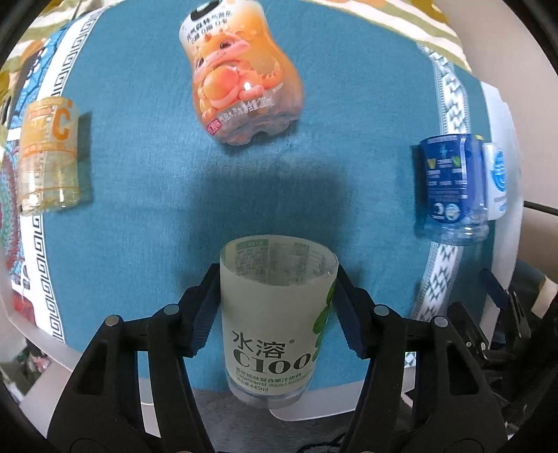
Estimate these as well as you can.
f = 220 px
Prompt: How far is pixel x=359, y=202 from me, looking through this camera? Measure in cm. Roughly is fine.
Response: 16 centimetres or so.

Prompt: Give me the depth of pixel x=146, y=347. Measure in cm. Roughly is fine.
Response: About 6 centimetres from the camera.

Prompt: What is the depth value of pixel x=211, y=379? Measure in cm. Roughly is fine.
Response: Estimated at 15 centimetres.

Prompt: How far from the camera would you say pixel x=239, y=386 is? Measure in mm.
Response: Somewhere near 94 millimetres.

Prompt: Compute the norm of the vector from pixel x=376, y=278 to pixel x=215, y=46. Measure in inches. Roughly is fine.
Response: About 8 inches apart.

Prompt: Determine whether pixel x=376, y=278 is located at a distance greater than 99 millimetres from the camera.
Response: Yes

